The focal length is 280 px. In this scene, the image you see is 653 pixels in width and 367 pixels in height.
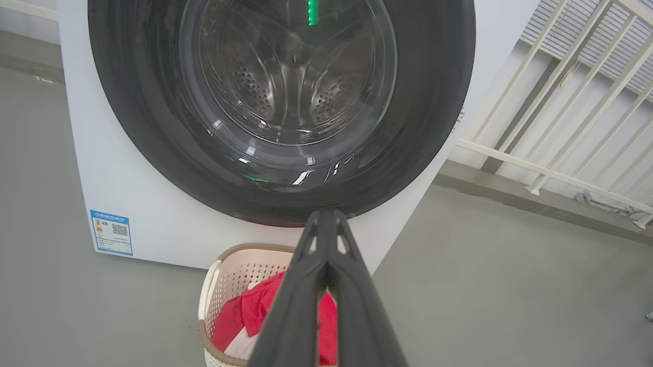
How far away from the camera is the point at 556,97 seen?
1459 millimetres

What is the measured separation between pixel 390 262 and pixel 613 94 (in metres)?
1.561

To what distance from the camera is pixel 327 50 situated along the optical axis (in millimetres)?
431

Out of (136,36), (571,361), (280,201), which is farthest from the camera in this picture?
(571,361)

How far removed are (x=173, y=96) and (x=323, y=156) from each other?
25.8cm

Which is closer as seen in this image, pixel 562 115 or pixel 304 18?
pixel 304 18

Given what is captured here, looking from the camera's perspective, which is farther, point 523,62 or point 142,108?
point 523,62

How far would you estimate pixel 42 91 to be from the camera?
40.39 inches

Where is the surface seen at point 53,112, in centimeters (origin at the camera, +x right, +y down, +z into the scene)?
(-99.8, -26.3, 96.9)

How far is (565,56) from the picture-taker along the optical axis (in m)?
1.328

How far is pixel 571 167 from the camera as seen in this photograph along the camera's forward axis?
1666 millimetres

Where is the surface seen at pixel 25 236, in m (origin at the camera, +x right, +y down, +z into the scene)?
(-0.668, 0.116, 0.572)

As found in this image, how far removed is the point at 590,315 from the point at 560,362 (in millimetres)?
396

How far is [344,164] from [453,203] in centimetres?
117.6

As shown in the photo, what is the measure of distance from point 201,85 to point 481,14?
1.417ft

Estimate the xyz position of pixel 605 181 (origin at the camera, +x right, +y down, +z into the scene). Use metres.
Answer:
(1.820, -0.016, 1.721)

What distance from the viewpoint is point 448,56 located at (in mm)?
377

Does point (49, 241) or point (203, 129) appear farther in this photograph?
point (49, 241)

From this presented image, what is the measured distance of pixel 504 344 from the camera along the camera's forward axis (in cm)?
74.3

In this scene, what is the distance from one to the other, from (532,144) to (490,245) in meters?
0.828

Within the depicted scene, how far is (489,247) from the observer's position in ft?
3.859

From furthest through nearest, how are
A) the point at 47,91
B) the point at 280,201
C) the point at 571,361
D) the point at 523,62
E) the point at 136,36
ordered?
the point at 523,62 → the point at 47,91 → the point at 571,361 → the point at 280,201 → the point at 136,36

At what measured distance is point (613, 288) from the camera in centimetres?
119.9
